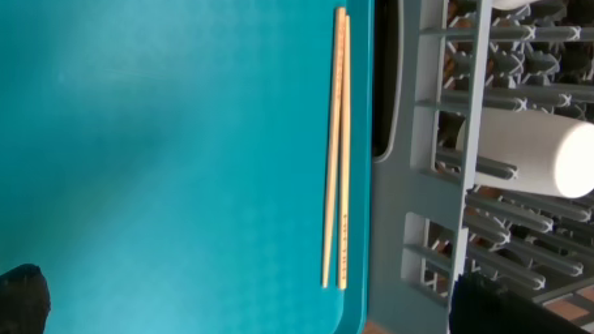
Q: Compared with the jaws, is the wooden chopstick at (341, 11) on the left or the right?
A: right
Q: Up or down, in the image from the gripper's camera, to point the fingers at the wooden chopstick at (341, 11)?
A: up
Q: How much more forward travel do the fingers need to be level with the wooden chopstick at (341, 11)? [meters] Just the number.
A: 0.27
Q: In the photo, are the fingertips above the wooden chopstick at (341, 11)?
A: no
